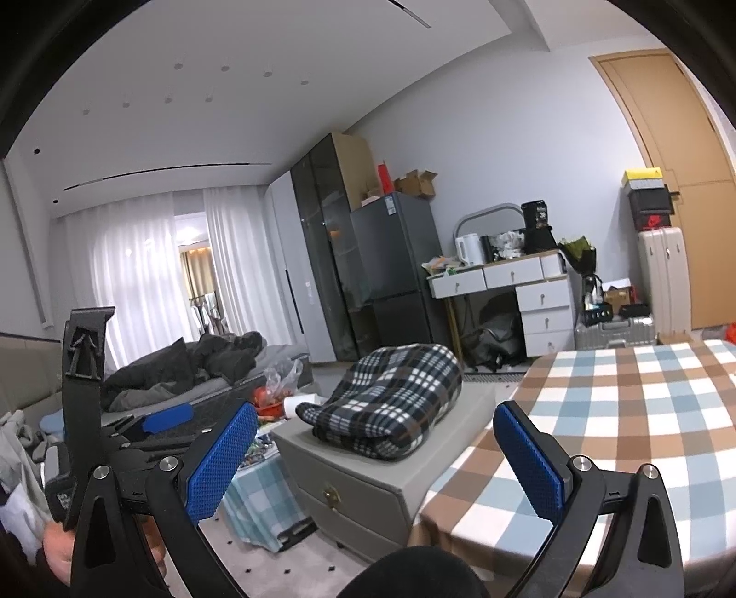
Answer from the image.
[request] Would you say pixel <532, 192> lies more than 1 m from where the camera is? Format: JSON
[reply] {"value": true}
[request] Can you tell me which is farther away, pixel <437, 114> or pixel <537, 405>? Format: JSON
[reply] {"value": "pixel <437, 114>"}
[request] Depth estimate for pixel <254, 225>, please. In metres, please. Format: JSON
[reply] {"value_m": 2.80}
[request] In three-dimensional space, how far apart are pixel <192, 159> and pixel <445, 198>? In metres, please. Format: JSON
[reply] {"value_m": 2.30}
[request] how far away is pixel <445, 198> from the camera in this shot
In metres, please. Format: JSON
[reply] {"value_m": 2.16}
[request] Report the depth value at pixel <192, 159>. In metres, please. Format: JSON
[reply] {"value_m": 1.89}
